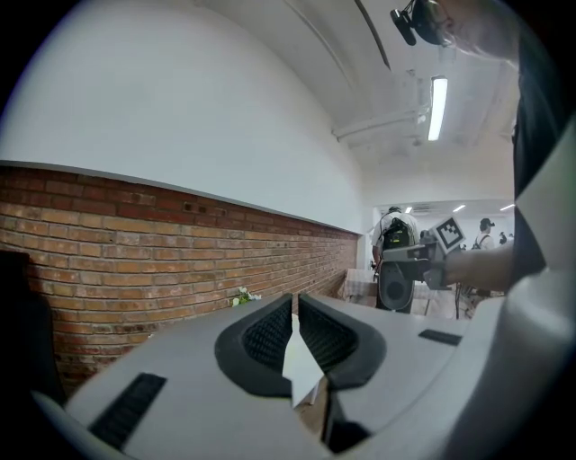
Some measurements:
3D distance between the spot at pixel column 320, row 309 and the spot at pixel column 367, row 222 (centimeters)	342.4
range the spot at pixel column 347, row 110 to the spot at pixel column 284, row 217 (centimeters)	195.9
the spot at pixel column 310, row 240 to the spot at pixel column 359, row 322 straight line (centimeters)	138.0
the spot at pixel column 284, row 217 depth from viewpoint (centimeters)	112.7
